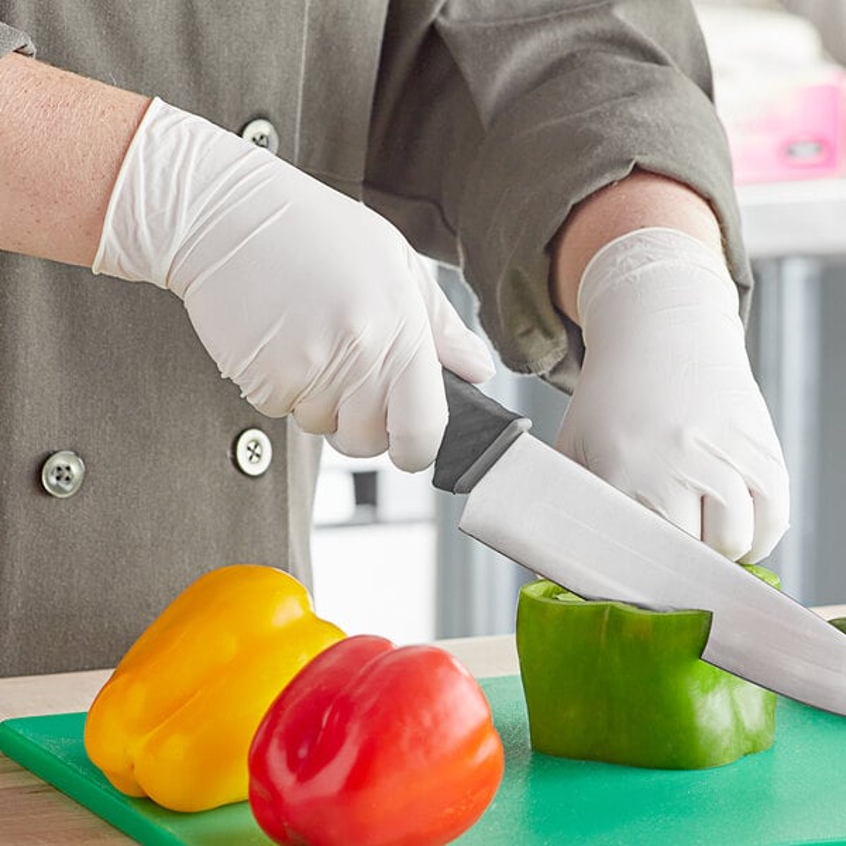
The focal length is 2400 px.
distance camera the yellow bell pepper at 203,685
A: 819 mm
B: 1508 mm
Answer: A
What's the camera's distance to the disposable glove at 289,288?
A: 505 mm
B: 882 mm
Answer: B
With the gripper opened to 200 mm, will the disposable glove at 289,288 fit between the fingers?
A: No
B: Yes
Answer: B
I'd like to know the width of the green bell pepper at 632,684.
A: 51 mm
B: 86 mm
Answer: B
